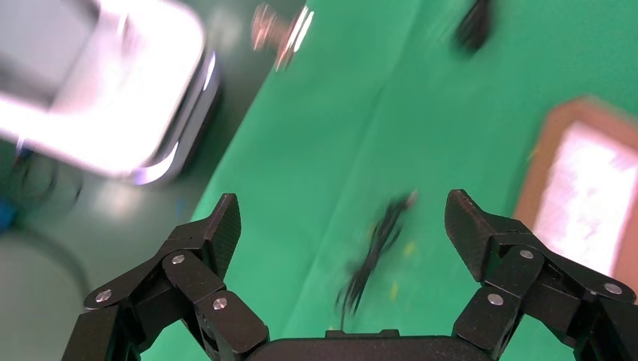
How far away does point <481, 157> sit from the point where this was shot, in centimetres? 48.7 centimetres.
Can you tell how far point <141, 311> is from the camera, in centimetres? 9.1 centimetres.
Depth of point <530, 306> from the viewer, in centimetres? 10.1 centimetres.
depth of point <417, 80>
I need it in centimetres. 47.6 centimetres.
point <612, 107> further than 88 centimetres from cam No.
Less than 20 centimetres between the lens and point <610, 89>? No.
